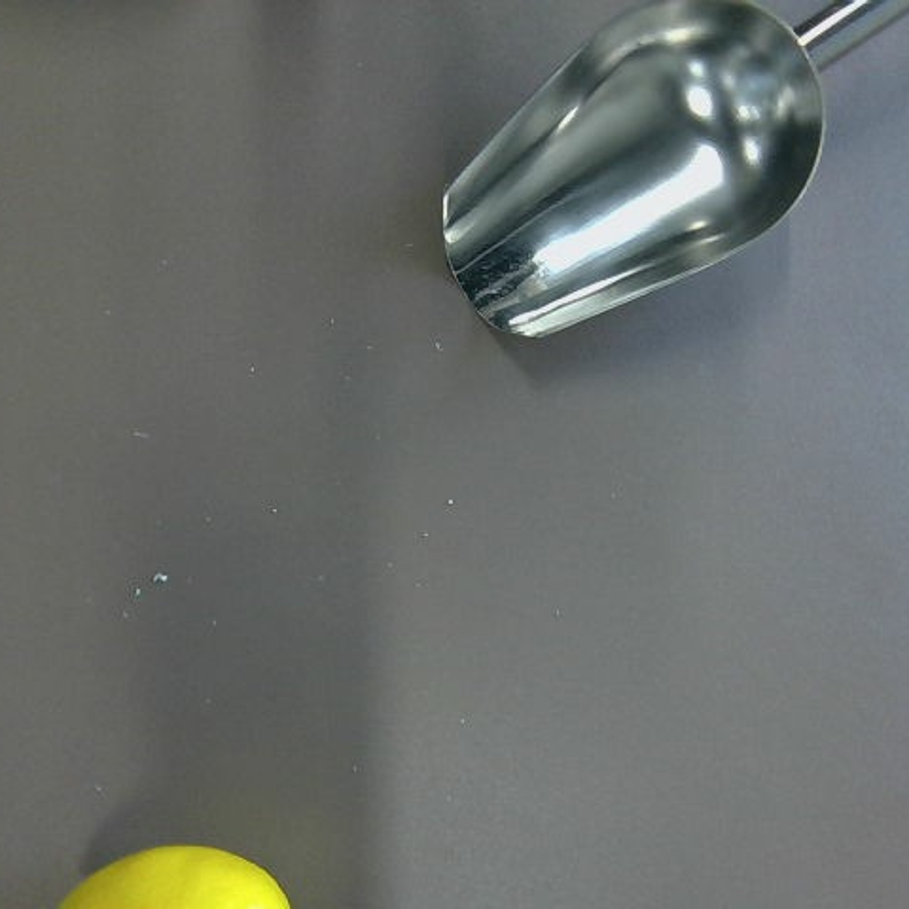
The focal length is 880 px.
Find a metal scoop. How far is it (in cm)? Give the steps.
Position in the image: (641, 171)
Opposite edges: (586, 44), (770, 227)
Size in the image = √((770 − 586)² + (227 − 44)²) = 260 px
Real size ≈ 9.6 cm
Distance from the camera = focal length × real size ÷ size in the image = 880 × 9.6 ÷ 260 = 32.5 cm
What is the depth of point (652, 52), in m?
0.326
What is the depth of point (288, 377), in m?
0.354
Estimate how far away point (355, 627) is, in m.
0.350
